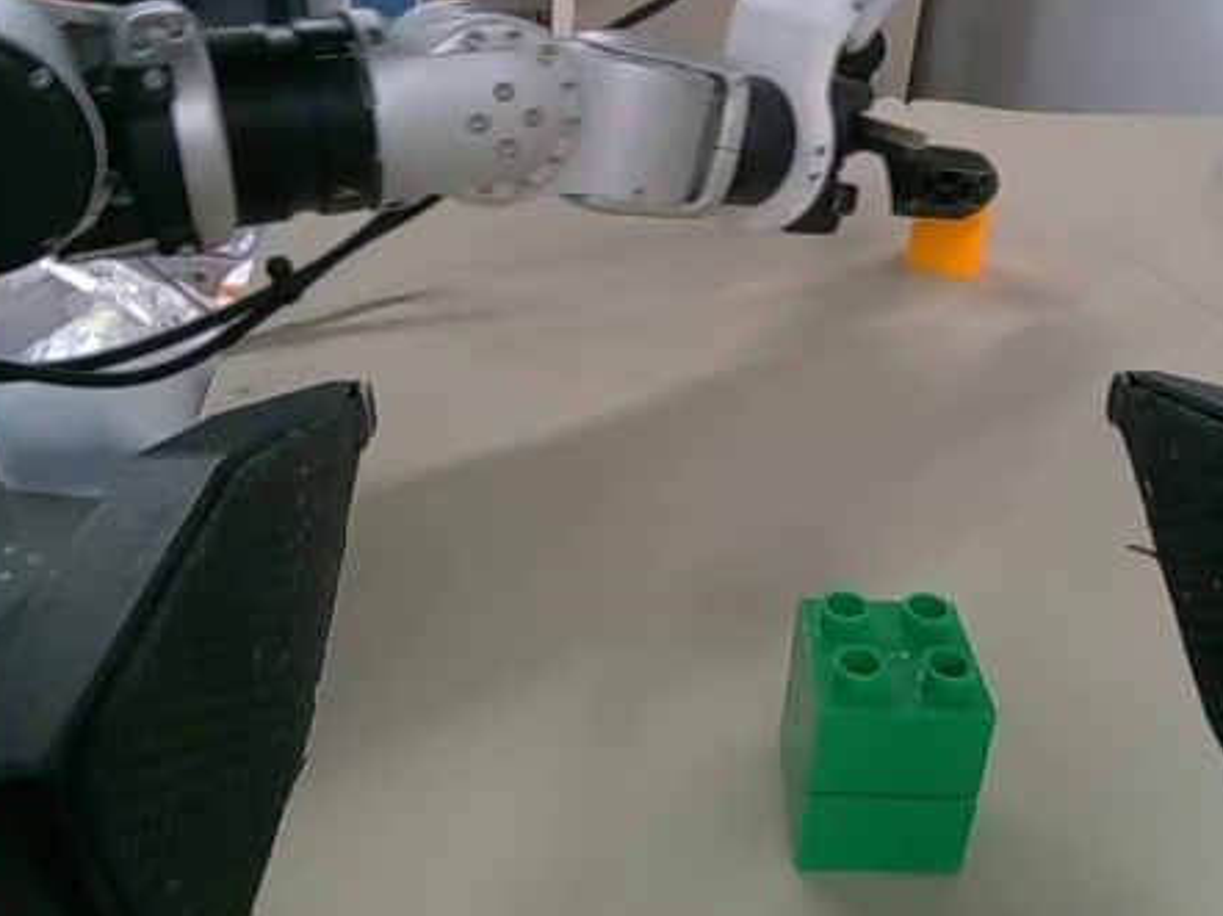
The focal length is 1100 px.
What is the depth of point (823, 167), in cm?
39.4
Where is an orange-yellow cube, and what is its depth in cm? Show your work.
Pixel: (944, 244)
Edge pixels: (911, 243), (986, 243)
Size in pixels = 986 - 911 = 75 px
Physical size ≈ 3.3 cm
Depth = focal length * physical size / size in pixels = 1100 * 3.3 / 75 = 48.4 cm
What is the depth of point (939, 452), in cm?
35.0
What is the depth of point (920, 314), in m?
0.45
